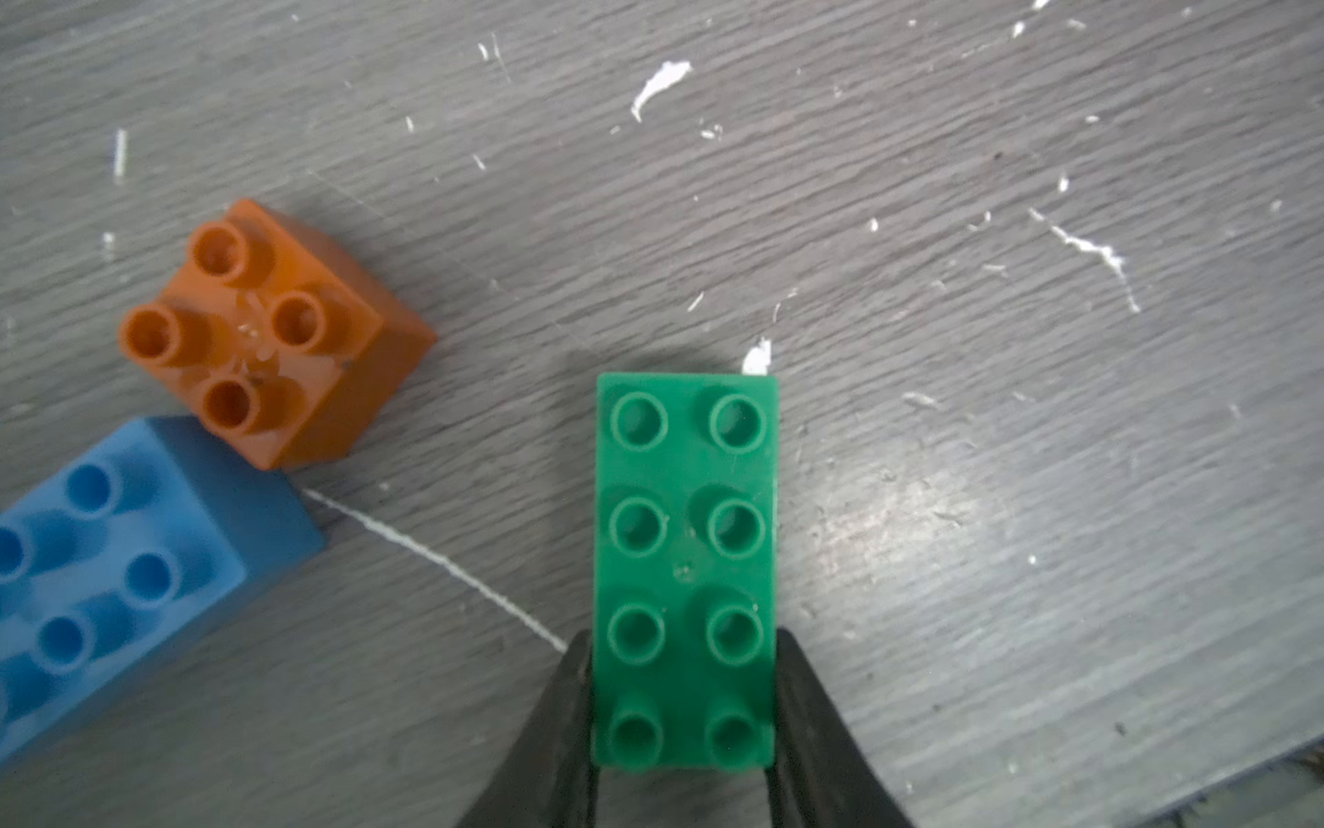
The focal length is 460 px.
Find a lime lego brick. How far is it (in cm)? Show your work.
Pixel: (687, 429)
Opposite edges: (595, 571), (774, 574)
Size in pixels = √((774 − 595)² + (574 − 571)²) = 179 px
True size ≈ 2.9 cm
Distance = focal length × true size / size in pixels = 460 × 2.9 / 179 = 7.5 cm
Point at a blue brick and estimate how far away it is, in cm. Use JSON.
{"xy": [158, 533], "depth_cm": 7.6}
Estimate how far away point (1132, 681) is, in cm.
10.1
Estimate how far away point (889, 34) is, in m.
0.10
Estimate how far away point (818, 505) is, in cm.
9.8
